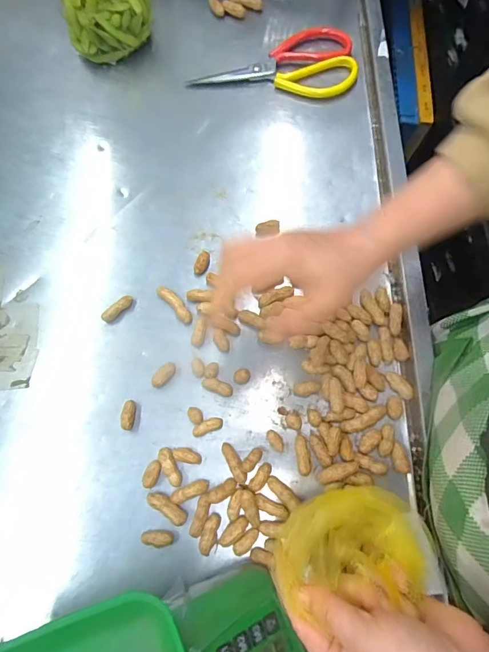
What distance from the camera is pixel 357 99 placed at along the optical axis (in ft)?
1.787

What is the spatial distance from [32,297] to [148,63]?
0.374m

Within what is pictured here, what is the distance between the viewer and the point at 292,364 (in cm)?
44.3

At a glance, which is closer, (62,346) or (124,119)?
(62,346)

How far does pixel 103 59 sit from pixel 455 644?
28.35 inches

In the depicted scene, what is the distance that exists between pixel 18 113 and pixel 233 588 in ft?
2.094

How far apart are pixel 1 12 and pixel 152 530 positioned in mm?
775

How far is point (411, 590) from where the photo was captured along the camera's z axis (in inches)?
10.28

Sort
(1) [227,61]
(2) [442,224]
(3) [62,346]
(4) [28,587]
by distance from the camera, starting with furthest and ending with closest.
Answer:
(1) [227,61]
(3) [62,346]
(4) [28,587]
(2) [442,224]

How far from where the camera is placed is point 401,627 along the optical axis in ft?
0.752

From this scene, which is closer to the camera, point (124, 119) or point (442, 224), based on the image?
point (442, 224)

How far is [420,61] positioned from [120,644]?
107.1 centimetres

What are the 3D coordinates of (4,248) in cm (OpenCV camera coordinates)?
(-29.4, -9.6, 50.8)

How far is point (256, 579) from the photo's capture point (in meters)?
0.362

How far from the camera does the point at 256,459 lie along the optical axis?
40.4 centimetres

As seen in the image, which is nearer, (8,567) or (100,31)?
(8,567)

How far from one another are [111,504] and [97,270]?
25.9 cm

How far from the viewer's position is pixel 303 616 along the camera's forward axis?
26.3 cm

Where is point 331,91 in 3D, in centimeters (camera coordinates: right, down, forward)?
(11.3, -30.7, 54.0)

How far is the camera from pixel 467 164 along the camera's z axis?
0.904 ft

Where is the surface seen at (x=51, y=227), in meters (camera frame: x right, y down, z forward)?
(-0.238, -0.122, 0.511)

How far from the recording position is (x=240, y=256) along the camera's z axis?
30.4cm

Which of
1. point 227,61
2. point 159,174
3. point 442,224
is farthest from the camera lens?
point 227,61
